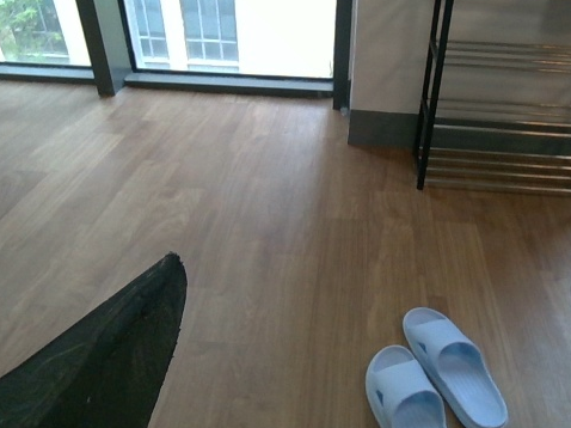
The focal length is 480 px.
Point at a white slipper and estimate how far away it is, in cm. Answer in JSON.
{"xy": [407, 408], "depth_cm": 66.2}
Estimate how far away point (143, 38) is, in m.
1.903
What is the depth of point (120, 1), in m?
1.710
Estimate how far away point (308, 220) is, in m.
1.053
